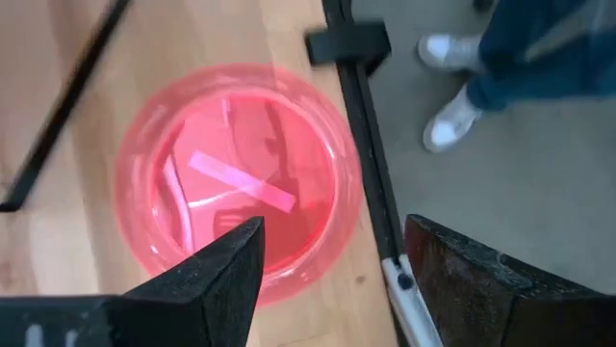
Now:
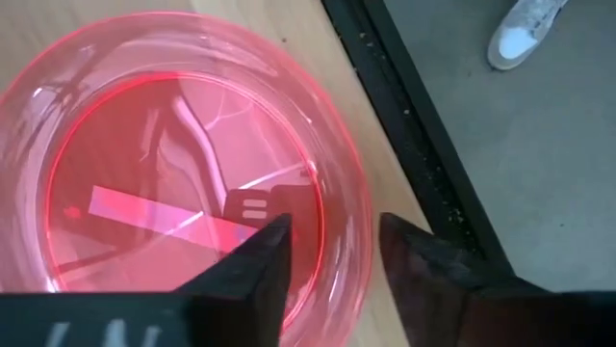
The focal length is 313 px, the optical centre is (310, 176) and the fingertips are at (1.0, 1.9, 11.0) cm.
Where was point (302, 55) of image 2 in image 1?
[328, 98]
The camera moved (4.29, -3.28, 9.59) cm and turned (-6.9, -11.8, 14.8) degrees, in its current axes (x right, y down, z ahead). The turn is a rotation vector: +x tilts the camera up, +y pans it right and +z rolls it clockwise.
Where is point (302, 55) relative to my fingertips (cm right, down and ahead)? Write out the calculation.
Same point in image 1: (328, 98)
Lens distortion: small
Without the rotation = (328, 98) rotated by (6.9, 11.8, -14.8) degrees = (368, 43)
Parallax in x = 368 - 302 = 66 px
Pixels from centre = 368 - 310 = 58 px
Depth = (focal length * move right - pixels from centre * move ahead) / parallax = (313 * 4.29 - 58 * 9.59) / 66 = (1342.77 - 556.22) / 66 = 786.55 / 66 = 11.9 cm
Right of the camera = (x - centre x) * depth / focal length = (302 - 310) * 11.9 / 313 = -0.3 cm
Down from the camera = (y - centre y) * depth / focal length = (55 - 176) * 11.9 / 313 = -4.6 cm
From the fingertips = (right, down, depth) - fingertips = (-0.3, -4.6, 11.9) - (1.0, 1.9, 11.0) = (-1.3, -6.5, 0.9) cm
If I closed now, would that point be between the fingertips? no
